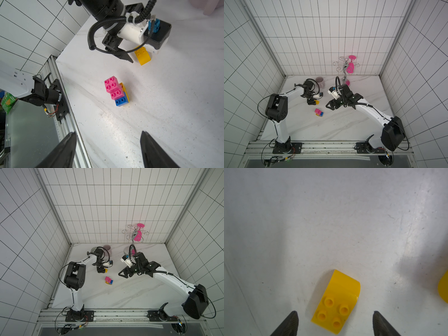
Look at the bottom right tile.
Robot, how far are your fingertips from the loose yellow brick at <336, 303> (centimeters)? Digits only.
1.1
